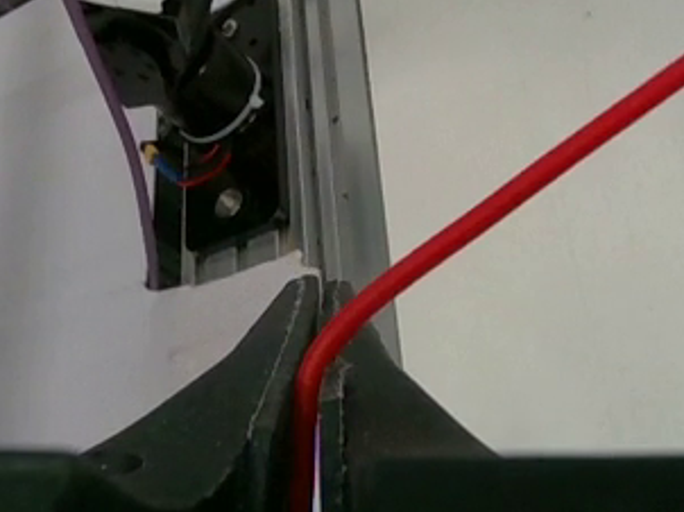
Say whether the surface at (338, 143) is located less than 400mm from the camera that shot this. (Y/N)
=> N.
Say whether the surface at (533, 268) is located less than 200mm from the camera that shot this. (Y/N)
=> N.
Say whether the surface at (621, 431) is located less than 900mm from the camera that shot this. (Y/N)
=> Y.
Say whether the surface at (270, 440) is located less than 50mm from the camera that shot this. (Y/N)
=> N.
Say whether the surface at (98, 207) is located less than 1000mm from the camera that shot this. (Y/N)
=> Y.
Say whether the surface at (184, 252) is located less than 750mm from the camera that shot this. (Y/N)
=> Y.
